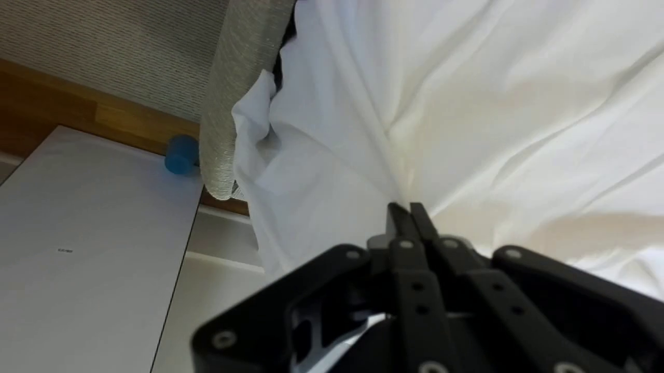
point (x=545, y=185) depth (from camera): 25.9 cm
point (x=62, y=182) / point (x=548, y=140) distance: 89.2 cm
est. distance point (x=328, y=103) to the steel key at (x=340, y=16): steel key not found
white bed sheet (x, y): (x=519, y=114)
